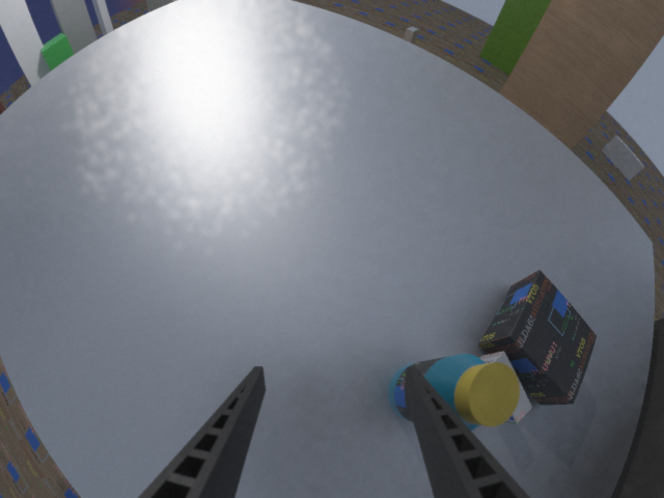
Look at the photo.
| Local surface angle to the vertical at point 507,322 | 0° |
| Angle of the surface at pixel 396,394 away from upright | 0° |
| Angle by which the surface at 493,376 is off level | 0° |
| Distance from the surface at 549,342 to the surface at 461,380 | 12.0 centimetres |
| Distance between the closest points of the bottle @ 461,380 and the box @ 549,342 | 4.3 centimetres |
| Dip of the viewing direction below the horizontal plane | 64° |
